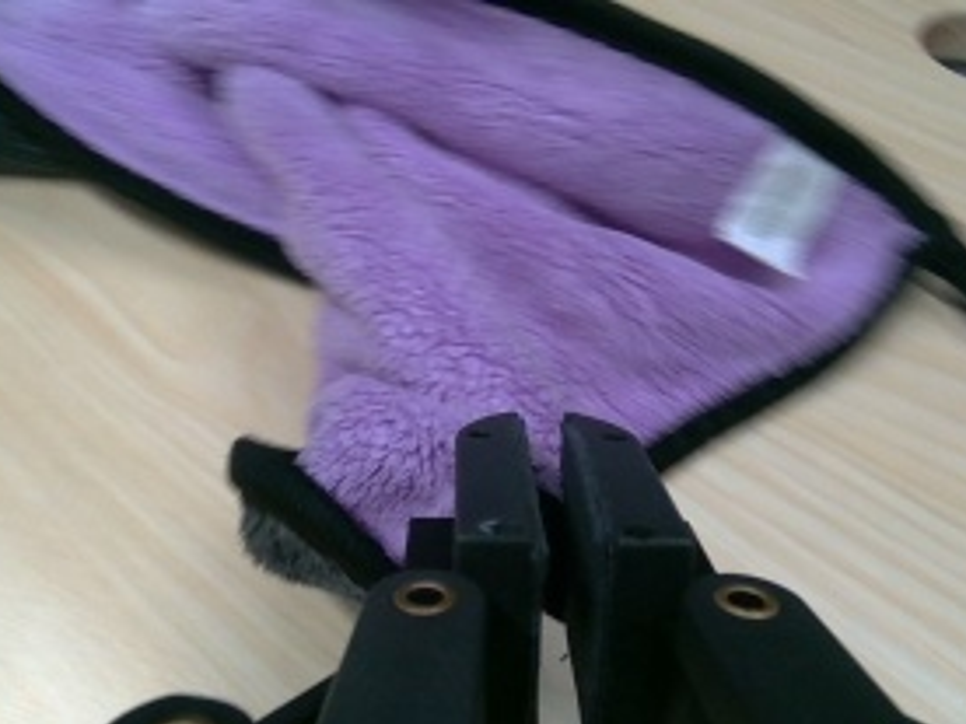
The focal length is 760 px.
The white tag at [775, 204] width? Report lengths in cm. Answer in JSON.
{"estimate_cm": 2.3}
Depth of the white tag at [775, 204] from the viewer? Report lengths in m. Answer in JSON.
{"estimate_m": 0.184}
